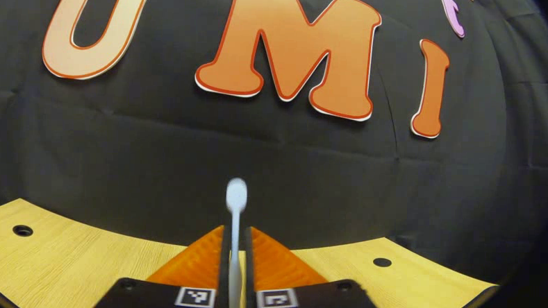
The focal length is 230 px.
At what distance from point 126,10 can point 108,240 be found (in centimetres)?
59.2

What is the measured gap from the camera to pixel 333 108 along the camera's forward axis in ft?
1.423

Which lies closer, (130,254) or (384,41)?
(130,254)

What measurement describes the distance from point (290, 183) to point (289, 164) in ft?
0.159

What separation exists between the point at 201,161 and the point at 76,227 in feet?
1.291

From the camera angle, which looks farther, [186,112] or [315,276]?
[186,112]

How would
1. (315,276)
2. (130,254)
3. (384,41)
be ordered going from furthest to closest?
(384,41)
(130,254)
(315,276)

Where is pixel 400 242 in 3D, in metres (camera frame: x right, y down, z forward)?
(0.446, 0.355, 0.620)

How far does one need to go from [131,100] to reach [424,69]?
0.747 meters

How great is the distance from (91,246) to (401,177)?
78.7 centimetres

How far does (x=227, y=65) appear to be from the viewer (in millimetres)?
372

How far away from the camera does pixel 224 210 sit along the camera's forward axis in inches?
17.26

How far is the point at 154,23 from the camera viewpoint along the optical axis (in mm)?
317

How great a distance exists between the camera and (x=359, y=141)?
18.73 inches

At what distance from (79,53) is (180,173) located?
0.377 m

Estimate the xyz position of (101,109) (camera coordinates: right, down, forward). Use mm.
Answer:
(-338, -91, 332)

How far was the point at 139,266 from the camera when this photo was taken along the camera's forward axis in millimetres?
338

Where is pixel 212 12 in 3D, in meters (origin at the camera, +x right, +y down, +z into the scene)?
(-0.111, -0.316, 0.340)

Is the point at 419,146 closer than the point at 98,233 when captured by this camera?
No

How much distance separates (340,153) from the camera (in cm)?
47.0

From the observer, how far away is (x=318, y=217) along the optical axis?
0.501m

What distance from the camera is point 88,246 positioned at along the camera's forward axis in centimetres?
31.7

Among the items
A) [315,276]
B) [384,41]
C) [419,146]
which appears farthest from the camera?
[419,146]
